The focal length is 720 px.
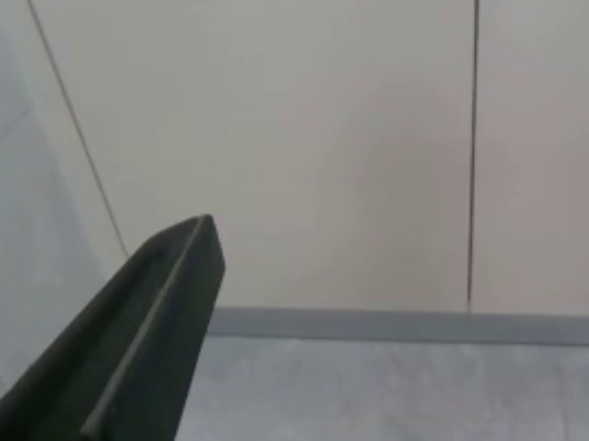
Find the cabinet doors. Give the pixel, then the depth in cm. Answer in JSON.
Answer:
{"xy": [473, 62], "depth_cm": 68.1}

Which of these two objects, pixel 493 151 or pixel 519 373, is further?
pixel 519 373

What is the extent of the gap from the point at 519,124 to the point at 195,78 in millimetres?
327

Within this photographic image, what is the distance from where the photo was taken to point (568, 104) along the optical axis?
68.5 centimetres

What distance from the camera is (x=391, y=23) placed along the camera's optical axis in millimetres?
674

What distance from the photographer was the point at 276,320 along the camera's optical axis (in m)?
1.047

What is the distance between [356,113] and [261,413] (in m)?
0.439

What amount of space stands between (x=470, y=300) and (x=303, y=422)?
272 mm

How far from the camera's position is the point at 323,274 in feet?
2.946

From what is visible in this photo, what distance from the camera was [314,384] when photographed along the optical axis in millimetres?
991

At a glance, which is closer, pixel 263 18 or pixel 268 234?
pixel 263 18

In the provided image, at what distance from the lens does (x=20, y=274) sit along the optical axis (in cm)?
77.7

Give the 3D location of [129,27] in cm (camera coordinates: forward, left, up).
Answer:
(73.2, 14.9, 18.0)

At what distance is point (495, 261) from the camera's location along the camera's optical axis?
0.836m

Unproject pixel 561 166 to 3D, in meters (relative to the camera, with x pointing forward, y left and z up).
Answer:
(0.733, -0.283, 0.059)

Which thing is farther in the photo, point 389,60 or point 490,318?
point 490,318

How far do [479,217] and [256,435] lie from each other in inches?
15.95

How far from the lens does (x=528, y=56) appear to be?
0.664m
